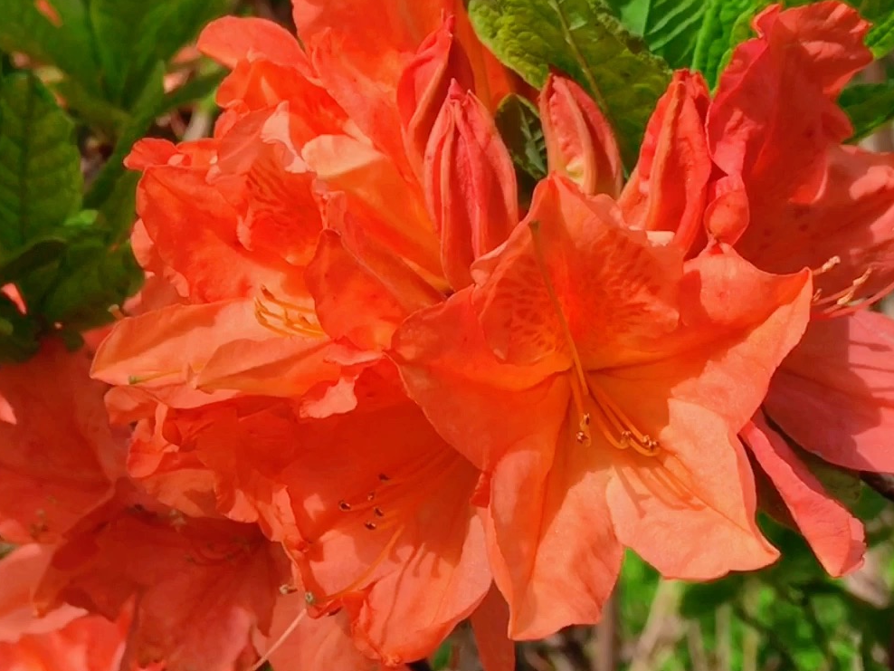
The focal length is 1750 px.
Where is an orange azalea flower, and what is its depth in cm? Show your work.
Pixel: (603, 401)
Edges: (595, 617), (603, 199)
Span in pixels = sqrt((603 - 595)^2 + (617 - 199)^2) = 418 px
Actual span: about 6.1 cm
Depth = focal length * actual span / span in pixels = 1750 * 6.1 / 418 = 25.5 cm
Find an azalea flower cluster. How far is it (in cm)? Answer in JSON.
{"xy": [525, 313], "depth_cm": 25.8}
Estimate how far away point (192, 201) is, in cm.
28.2
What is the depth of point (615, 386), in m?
0.276
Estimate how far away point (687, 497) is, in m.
0.259
